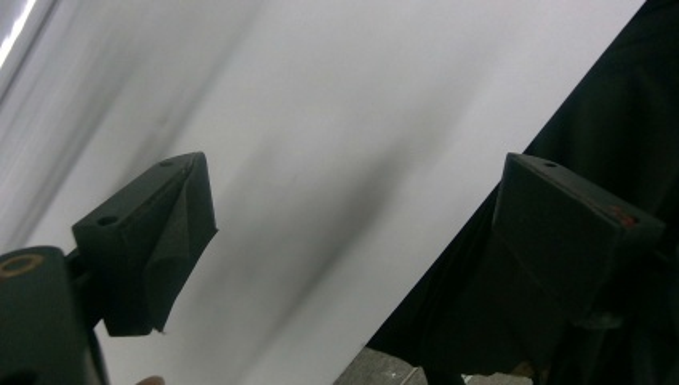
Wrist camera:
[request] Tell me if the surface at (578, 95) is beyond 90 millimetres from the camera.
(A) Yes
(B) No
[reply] (A)
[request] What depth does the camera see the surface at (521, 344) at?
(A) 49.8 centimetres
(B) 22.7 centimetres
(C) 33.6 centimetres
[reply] (B)
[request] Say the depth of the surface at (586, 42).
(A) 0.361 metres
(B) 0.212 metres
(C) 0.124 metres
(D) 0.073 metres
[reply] (C)
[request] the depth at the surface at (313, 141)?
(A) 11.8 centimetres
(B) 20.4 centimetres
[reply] (A)
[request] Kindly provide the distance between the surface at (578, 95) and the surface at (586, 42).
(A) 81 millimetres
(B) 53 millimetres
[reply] (A)
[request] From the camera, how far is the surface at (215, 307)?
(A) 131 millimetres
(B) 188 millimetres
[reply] (A)
